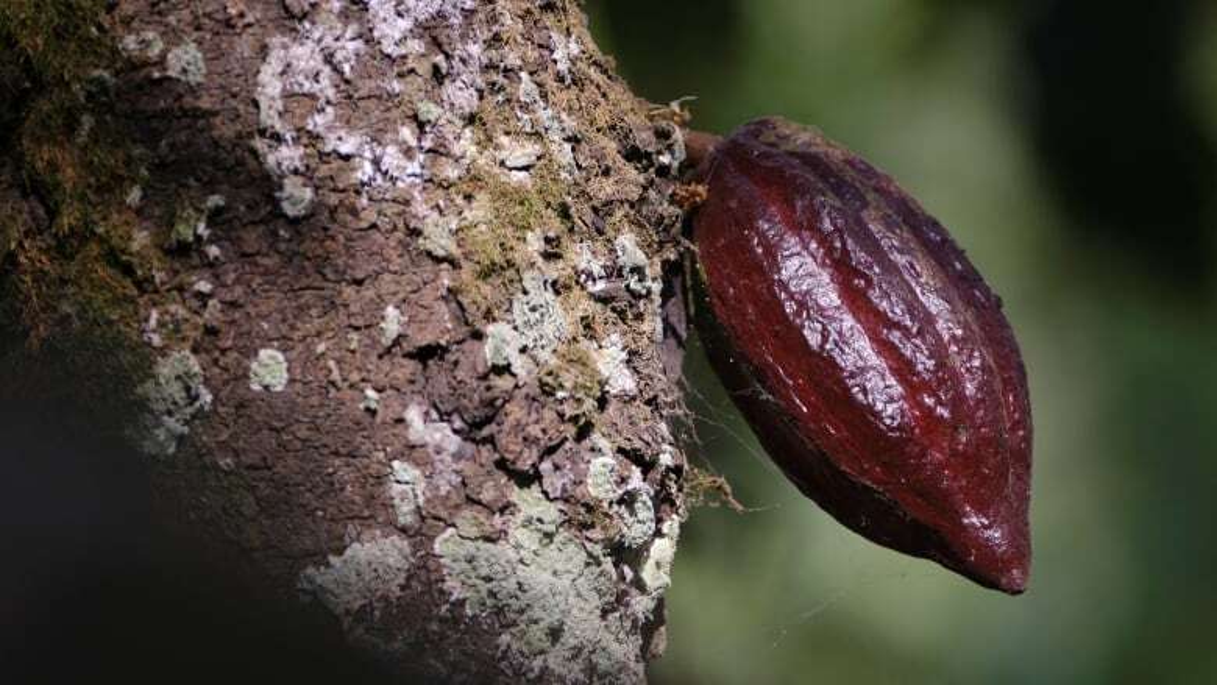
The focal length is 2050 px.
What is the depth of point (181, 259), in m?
0.566
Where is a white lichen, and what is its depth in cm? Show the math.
Location: (361, 578)
Endpoints: (306, 595), (412, 556)
Size in the image = sqrt((412 - 306)^2 + (595 - 556)^2) = 113 px
Physical size ≈ 3.1 cm
Distance from the camera = focal length * physical size / size in the image = 2050 * 3.1 / 113 = 56.2 cm
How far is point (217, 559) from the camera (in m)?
0.559
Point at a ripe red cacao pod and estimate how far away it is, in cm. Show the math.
Location: (866, 353)
Endpoints: (730, 138), (1016, 592)
Size in the image = sqrt((1016 - 730)^2 + (592 - 138)^2) = 537 px
Physical size ≈ 17.5 cm
Distance from the camera = focal length * physical size / size in the image = 2050 * 17.5 / 537 = 66.8 cm
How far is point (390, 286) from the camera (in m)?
0.580
